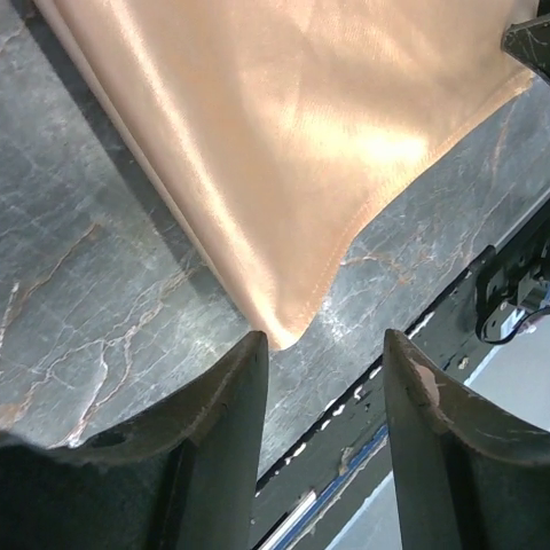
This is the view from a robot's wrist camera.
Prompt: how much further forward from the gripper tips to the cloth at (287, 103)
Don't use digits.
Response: Eight centimetres.

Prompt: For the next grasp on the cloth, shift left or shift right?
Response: Left.

